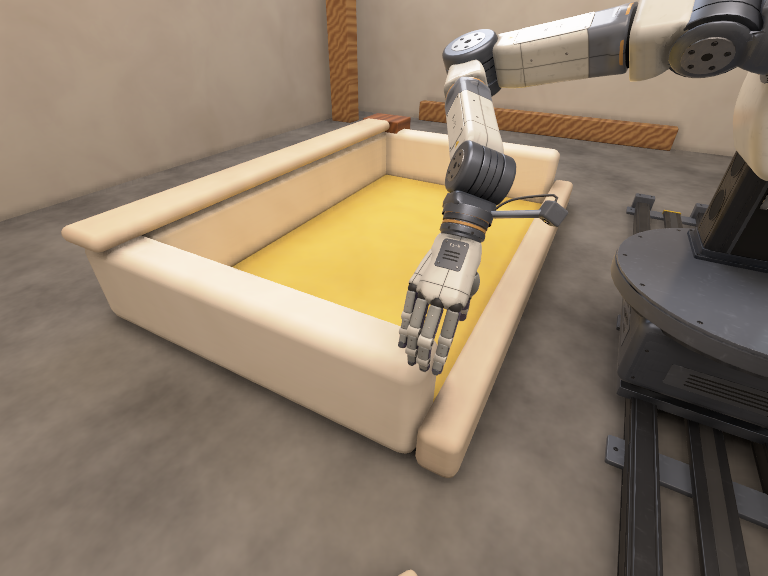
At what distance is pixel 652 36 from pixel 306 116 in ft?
8.487

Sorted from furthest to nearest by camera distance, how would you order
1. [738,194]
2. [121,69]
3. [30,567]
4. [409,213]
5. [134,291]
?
1. [121,69]
2. [409,213]
3. [134,291]
4. [738,194]
5. [30,567]

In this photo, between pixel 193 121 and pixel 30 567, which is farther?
pixel 193 121

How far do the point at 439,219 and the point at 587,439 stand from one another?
932 mm

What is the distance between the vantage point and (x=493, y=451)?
719mm

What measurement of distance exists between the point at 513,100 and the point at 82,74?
2.404m

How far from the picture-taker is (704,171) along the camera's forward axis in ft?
6.814

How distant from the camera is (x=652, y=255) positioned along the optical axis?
0.793 metres

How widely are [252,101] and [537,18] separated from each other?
179.8cm

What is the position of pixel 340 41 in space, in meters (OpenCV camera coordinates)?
(-0.289, -1.636, 2.642)

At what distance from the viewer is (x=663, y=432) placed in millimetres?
757

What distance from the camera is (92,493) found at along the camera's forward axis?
64.7cm

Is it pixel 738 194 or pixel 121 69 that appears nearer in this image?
pixel 738 194

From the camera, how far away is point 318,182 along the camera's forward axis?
145.7cm

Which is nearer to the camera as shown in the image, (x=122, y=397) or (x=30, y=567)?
(x=30, y=567)

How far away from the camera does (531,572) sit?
562mm

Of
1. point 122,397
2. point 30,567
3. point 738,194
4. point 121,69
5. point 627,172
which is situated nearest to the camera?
point 30,567

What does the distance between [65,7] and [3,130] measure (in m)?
0.511

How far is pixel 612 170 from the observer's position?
6.795 feet

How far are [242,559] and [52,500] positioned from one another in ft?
1.106

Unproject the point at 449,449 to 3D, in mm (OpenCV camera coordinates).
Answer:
(102, 252, 622)

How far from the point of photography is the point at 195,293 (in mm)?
761

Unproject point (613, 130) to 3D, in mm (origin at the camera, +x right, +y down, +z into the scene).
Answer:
(1422, -976, 2467)
